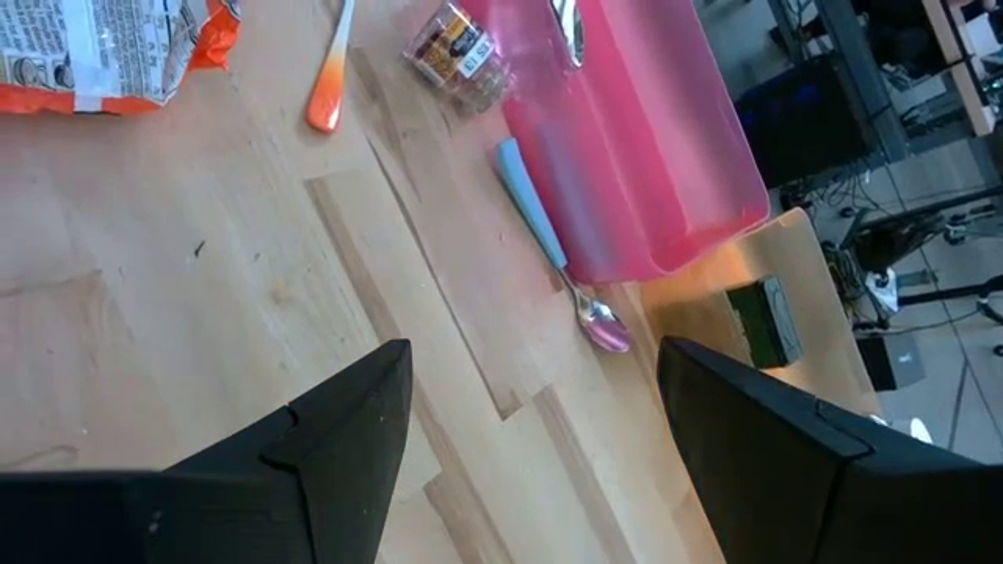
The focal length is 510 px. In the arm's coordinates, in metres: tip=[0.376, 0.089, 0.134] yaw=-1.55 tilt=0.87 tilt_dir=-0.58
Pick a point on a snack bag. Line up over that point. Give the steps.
Snack bag: at (99, 55)
Where the gripper would land: (338, 407)
Gap right in the picture ≈ -0.107 m
Gap up in the picture ≈ 0.110 m
Picture right, in the arm's axes = (cos(yaw), sin(yaw)) = (cos(-1.55), sin(-1.55)) = (0.021, -1.000)
Picture up, in the arm's axes = (-sin(yaw), cos(yaw)) = (1.000, 0.021)
Move = gap right * picture right + gap up * picture up = -0.107 * (0.021, -1.000) + 0.110 * (1.000, 0.021) = (0.108, 0.109) m
Goal = tip + move = (0.376, 0.089) + (0.108, 0.109) = (0.484, 0.198) m
Length of the move = sqrt(0.108^2 + 0.109^2) = 0.153 m
Already lined up (within 0.02 m)? 0.153 >= 0.02, so no
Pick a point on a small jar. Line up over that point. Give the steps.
Small jar: at (450, 52)
Where the gripper would land: (338, 407)
Gap right in the picture ≈ 0.031 m
Gap up in the picture ≈ 0.184 m
Picture right, in the arm's axes = (cos(yaw), sin(yaw)) = (cos(-1.55), sin(-1.55)) = (0.021, -1.000)
Picture up, in the arm's axes = (-sin(yaw), cos(yaw)) = (1.000, 0.021)
Move = gap right * picture right + gap up * picture up = 0.031 * (0.021, -1.000) + 0.184 * (1.000, 0.021) = (0.185, -0.027) m
Goal = tip + move = (0.376, 0.089) + (0.185, -0.027) = (0.561, 0.062) m
Length of the move = sqrt(0.185^2 + (-0.027)^2) = 0.187 m
Already lined up (within 0.02 m)? 0.187 >= 0.02, so no
